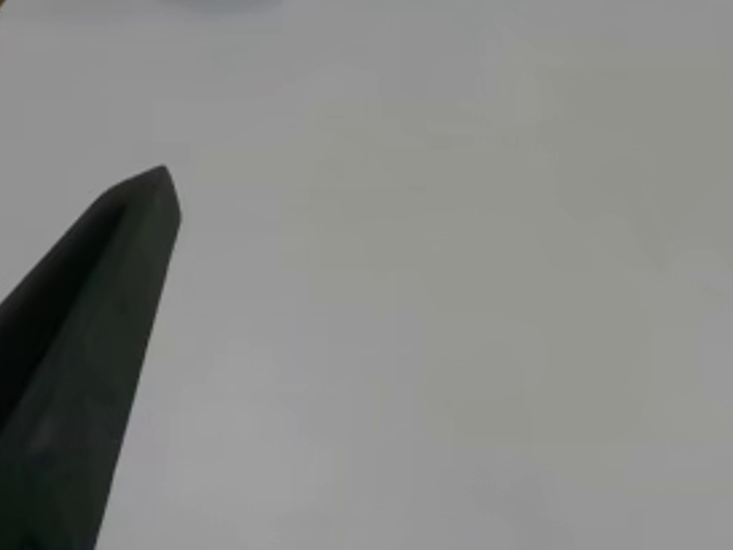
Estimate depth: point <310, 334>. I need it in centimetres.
29.5
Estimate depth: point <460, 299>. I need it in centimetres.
29.8
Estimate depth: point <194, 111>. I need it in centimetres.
39.7
